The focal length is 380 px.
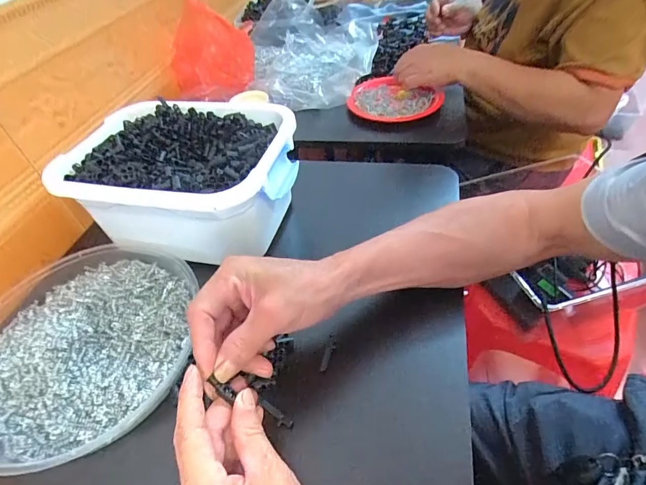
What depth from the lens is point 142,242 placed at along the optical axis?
1.471 feet

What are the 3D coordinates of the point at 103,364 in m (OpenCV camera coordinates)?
(-0.202, 0.112, 0.349)

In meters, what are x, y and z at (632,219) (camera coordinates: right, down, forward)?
(0.236, -0.017, 0.291)

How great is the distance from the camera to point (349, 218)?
21.45 inches

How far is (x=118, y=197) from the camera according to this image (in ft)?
1.24

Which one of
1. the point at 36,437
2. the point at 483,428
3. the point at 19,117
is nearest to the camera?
the point at 36,437

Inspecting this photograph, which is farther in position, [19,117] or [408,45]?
[408,45]

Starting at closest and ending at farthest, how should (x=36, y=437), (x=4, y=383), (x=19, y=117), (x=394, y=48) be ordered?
(x=36, y=437)
(x=4, y=383)
(x=19, y=117)
(x=394, y=48)

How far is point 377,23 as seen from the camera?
100.2cm

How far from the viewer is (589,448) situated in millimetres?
417

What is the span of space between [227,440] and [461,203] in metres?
0.30

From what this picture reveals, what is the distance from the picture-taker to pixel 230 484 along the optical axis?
0.699 ft

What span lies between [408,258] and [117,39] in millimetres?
536

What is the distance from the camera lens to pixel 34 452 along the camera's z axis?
0.32 meters

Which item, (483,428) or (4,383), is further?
(483,428)

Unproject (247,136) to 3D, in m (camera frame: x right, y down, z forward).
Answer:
(-0.088, -0.124, 0.444)

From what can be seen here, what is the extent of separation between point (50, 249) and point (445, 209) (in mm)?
486

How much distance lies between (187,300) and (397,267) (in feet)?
0.74

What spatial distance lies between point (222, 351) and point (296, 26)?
0.73m

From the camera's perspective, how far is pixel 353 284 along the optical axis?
1.040 ft

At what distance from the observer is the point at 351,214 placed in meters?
0.54

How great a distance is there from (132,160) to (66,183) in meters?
0.07

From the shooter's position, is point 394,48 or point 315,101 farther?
point 394,48
